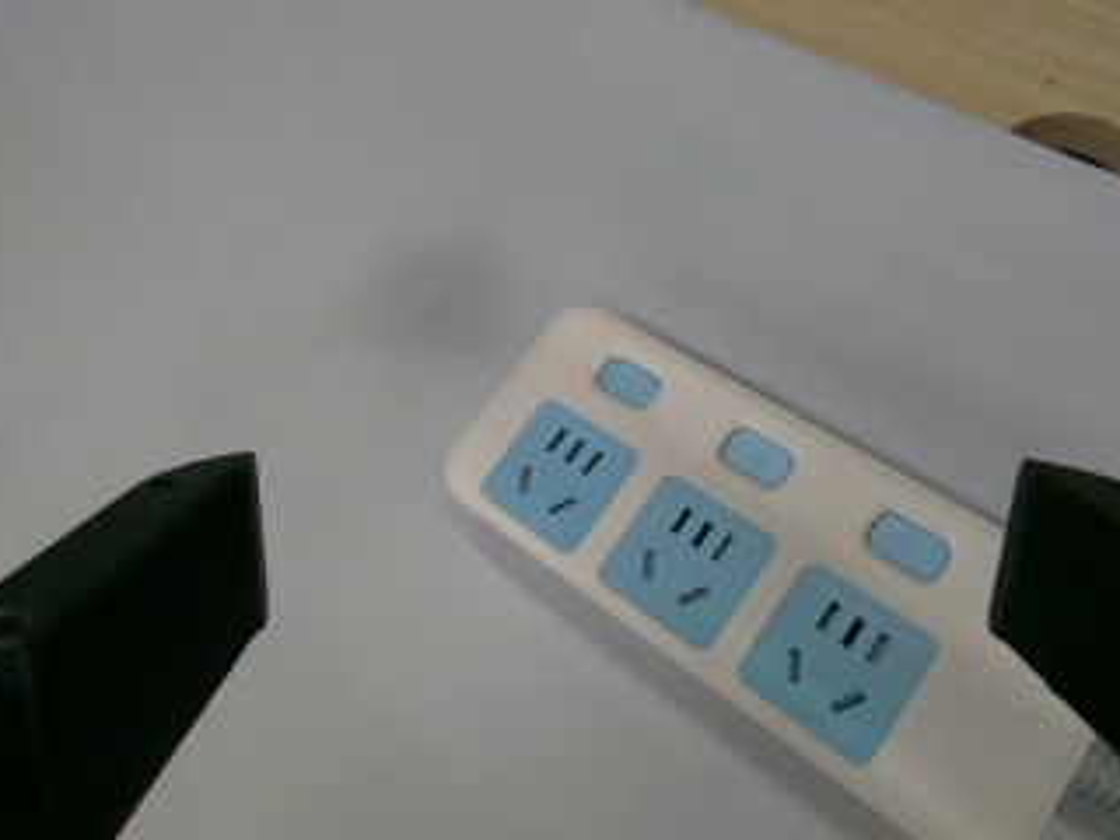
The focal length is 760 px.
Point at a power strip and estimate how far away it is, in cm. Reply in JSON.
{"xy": [792, 568], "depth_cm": 18.5}
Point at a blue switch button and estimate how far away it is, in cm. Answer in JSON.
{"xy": [901, 544], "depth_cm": 18.1}
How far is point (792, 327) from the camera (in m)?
0.240
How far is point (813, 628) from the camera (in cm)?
17.9
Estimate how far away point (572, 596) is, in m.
0.225
